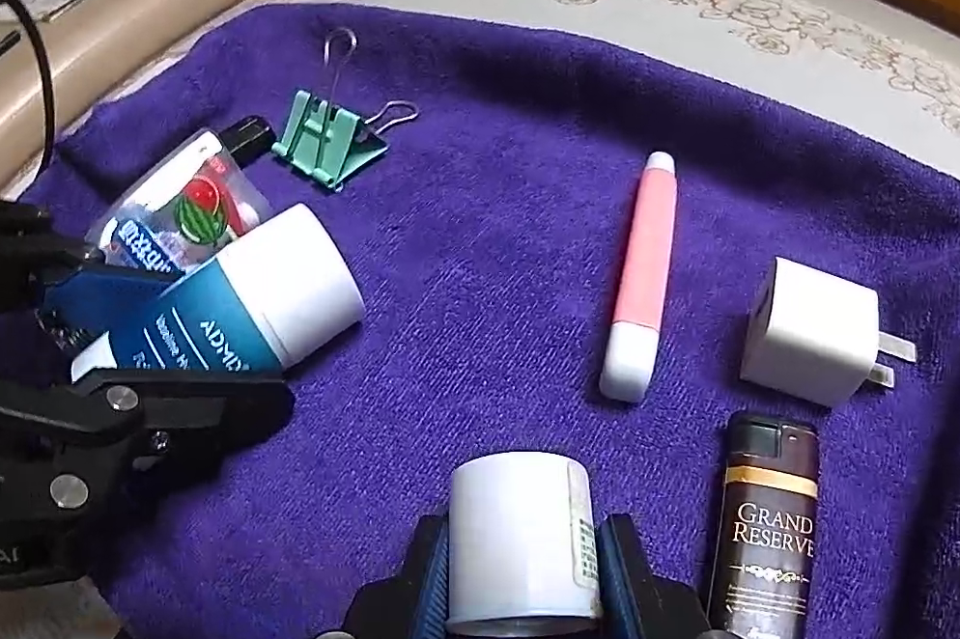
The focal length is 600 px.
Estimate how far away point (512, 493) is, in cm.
10.5
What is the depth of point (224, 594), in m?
0.12
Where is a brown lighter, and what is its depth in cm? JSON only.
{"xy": [762, 571], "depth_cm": 11.1}
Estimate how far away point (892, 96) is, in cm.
23.4
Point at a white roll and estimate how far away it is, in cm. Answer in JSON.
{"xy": [521, 511], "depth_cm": 10.3}
